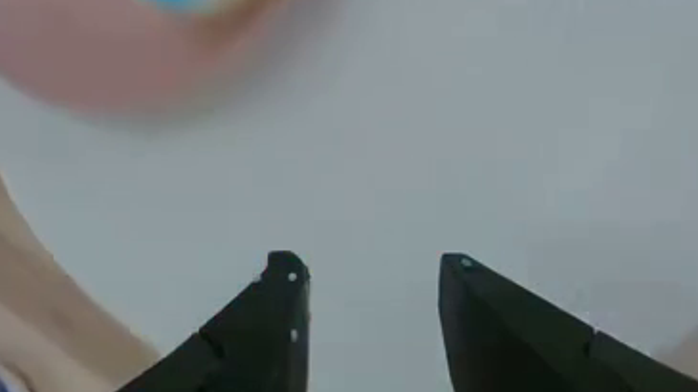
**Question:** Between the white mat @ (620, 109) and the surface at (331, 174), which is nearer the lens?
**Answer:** The white mat @ (620, 109) is closer to the camera.

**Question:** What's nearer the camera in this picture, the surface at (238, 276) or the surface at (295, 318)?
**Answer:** The surface at (295, 318).

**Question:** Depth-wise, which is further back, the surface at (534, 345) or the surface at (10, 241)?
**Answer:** The surface at (10, 241), I'd say.

